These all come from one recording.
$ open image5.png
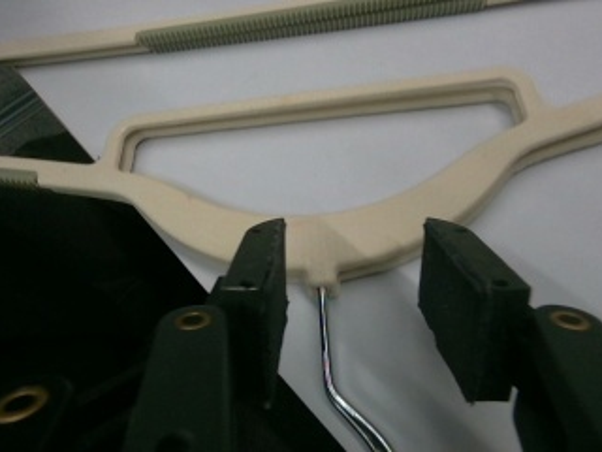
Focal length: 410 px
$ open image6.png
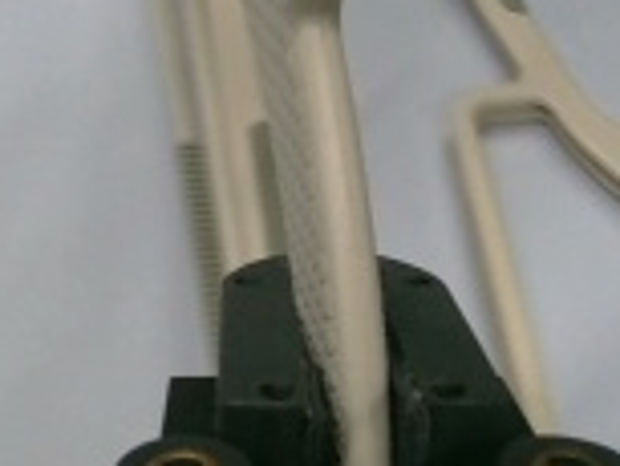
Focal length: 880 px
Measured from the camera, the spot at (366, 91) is 24 cm away.
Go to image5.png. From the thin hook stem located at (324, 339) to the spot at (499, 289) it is 6 cm.
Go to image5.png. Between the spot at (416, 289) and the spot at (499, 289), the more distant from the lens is the spot at (416, 289).
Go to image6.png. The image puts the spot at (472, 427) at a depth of 7 cm.
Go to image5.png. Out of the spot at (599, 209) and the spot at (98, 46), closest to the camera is the spot at (599, 209).
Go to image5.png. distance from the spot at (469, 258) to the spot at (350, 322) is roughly 5 cm
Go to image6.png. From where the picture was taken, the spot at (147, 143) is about 23 cm away.
